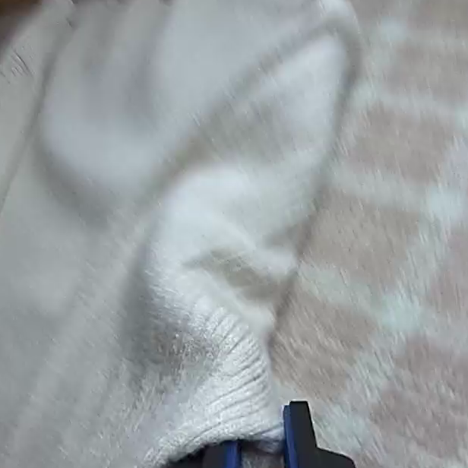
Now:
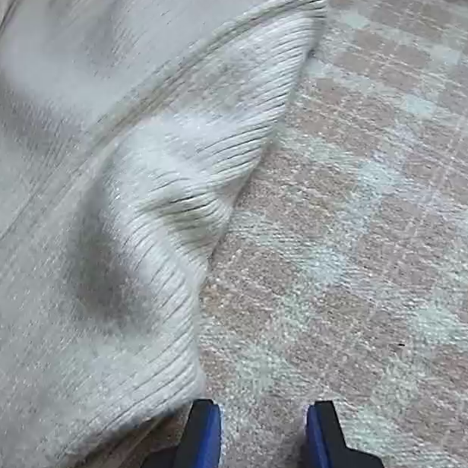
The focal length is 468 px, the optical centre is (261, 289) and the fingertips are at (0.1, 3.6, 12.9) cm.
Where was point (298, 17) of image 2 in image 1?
[326, 43]
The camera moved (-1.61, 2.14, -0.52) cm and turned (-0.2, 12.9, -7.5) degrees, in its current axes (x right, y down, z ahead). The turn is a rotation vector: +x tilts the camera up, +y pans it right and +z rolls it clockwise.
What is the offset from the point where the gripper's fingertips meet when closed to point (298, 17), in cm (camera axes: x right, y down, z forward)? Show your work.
Same point in image 1: (326, 43)
Lens distortion: too large to triangulate
Estimated depth ≈ 17.8 cm
Right of the camera ≈ 1.6 cm
Down from the camera ≈ -11.8 cm
Offset = (right, down, depth) − fingertips = (1.6, -11.8, 17.8) − (0.1, 3.6, 12.9) = (1.5, -15.4, 4.9) cm
Would the fingertips close on that exact spot? no
